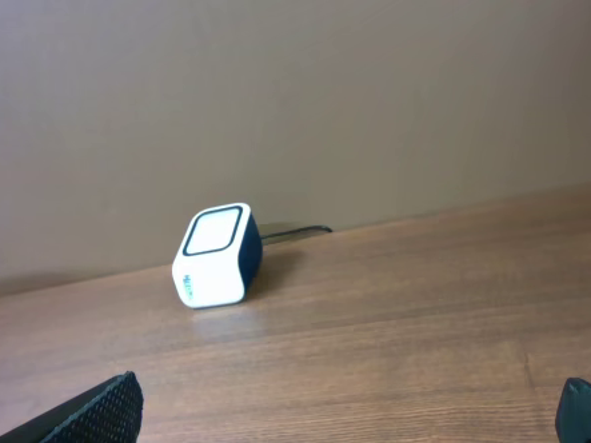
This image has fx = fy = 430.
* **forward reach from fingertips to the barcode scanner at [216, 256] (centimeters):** 38
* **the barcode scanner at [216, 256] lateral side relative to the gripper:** left
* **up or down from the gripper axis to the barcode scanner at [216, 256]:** down
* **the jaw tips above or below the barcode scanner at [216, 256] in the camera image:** below
